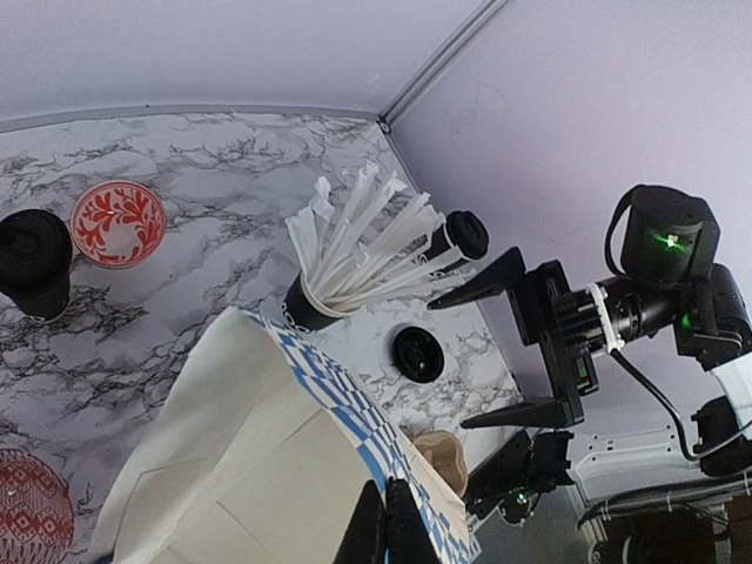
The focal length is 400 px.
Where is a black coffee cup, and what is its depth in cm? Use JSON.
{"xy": [38, 255], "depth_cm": 25.3}
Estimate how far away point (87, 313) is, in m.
0.361
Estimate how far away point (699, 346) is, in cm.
24.4
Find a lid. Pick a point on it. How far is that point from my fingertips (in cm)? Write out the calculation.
Where the fingertips would meet: at (387, 496), depth ≈ 9.3 cm
Lid: at (416, 349), depth ≈ 60.9 cm
Ahead = object depth - fingertip depth = 60.9 - 9.3 = 51.6 cm
Right of the fingertips ≈ 5.0 cm
Down from the fingertips ≈ 3.9 cm
Total distance = √(ahead² + right² + down²) = √(51.6² + 5.0² + 3.9²) = 52.0 cm
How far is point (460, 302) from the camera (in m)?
0.299
